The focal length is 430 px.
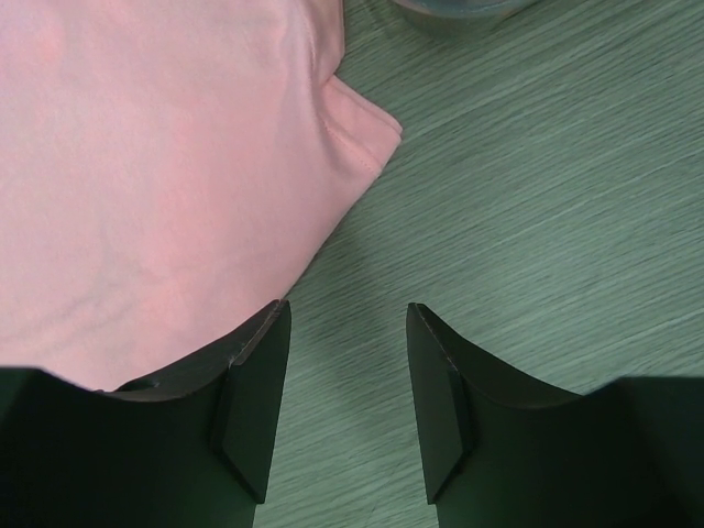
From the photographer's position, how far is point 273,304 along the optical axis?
0.14 m

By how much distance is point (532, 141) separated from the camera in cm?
20.6

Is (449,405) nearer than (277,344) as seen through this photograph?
Yes

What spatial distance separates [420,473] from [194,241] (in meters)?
0.17

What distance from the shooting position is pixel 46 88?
237mm

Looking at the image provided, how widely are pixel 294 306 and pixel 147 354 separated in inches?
3.42

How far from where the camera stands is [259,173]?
0.731 feet

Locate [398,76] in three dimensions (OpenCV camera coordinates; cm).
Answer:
(2.2, -9.3, 21.3)

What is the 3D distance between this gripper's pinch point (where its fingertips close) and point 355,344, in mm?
74

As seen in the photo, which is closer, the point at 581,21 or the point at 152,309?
the point at 581,21

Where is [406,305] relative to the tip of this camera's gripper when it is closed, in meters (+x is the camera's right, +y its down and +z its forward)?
(0.029, 0.003, 0.066)

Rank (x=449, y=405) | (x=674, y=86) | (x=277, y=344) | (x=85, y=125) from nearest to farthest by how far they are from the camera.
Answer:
1. (x=449, y=405)
2. (x=277, y=344)
3. (x=674, y=86)
4. (x=85, y=125)

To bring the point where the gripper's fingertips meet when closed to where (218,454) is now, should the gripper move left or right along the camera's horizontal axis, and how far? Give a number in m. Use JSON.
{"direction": "left", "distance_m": 0.021}

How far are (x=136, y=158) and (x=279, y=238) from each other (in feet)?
0.30

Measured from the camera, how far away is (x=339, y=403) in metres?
0.22

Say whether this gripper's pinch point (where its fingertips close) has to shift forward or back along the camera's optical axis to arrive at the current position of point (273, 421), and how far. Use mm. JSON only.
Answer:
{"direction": "back", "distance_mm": 25}

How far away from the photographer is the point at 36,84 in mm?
237

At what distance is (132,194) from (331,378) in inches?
5.74

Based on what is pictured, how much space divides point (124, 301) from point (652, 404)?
25.0cm

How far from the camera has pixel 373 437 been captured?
0.22 meters

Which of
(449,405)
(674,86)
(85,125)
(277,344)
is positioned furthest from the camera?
(85,125)

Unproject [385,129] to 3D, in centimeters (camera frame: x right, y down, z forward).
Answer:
(1.6, -6.6, 21.3)

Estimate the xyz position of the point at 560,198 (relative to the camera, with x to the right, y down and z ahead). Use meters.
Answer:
(0.099, -0.031, 0.205)

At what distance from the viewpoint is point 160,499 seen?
0.06 m

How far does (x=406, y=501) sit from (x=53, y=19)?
320mm

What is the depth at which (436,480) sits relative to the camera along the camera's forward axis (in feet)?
0.32

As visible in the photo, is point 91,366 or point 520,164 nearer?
point 520,164
